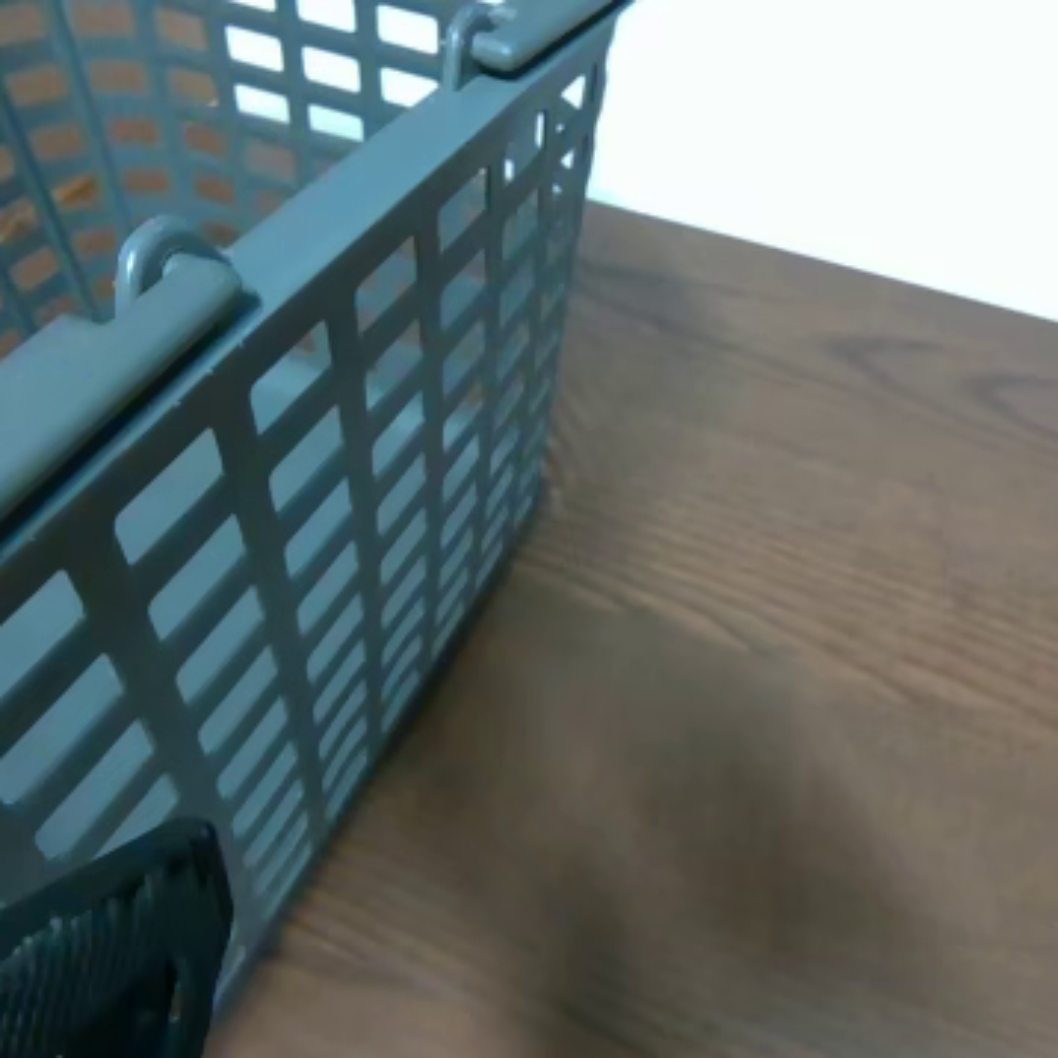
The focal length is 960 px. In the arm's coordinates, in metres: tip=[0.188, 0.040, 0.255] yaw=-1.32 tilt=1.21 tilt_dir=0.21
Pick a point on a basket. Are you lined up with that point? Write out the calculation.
Basket: at (90, 625)
Going straight down, the gripper lands: below the image
Offset right in the image ≈ -0.087 m
Offset up in the image ≈ 0.051 m
Image right, in the arm's axes = (cos(yaw), sin(yaw)) = (cos(-1.32), sin(-1.32)) = (0.248, -0.969)
Image up, in the arm's axes = (-sin(yaw), cos(yaw)) = (0.969, 0.248)
Move = offset right · image right + offset up · image up = -0.087 · (0.248, -0.969) + 0.051 · (0.969, 0.248) = (0.028, 0.097) m
New position = tip + move = (0.188, 0.040) + (0.028, 0.097) = (0.216, 0.137) m
Distance to move = √(0.028² + 0.097²) = 0.101 m
Lined up (within 0.02 m)? 0.101 ≥ 0.02, so no
